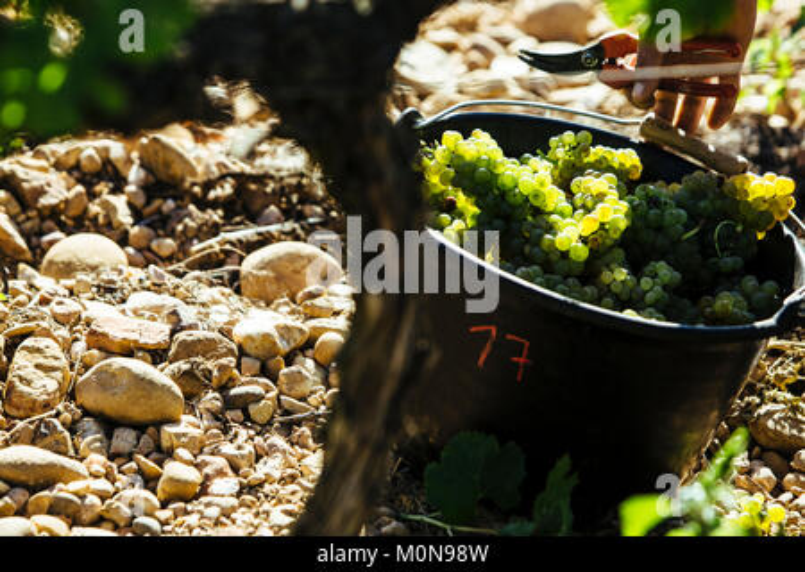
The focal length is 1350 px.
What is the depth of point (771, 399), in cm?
122.5
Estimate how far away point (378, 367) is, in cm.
82.1
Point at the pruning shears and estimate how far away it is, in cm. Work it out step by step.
Pixel: (625, 59)
Opposite edges: (519, 56), (739, 65)
Apparent size = √((739 − 519)² + (65 − 56)²) = 220 px
True size ≈ 18.5 cm
Depth = focal length × true size ÷ apparent size = 1350 × 18.5 ÷ 220 = 113.5 cm
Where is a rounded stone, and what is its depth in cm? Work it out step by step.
Pixel: (129, 392)
Opposite edges: (77, 383), (183, 403)
Apparent size = √((183 − 77)² + (403 − 383)²) = 108 px
True size ≈ 8.8 cm
Depth = focal length × true size ÷ apparent size = 1350 × 8.8 ÷ 108 = 110.0 cm
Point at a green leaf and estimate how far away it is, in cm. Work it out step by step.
Pixel: (458, 476)
Opposite edges: (444, 519), (476, 433)
Apparent size = √((476 − 444)² + (519 − 433)²) = 92 px
True size ≈ 6.8 cm
Depth = focal length × true size ÷ apparent size = 1350 × 6.8 ÷ 92 = 99.8 cm
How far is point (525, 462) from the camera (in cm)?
101.8
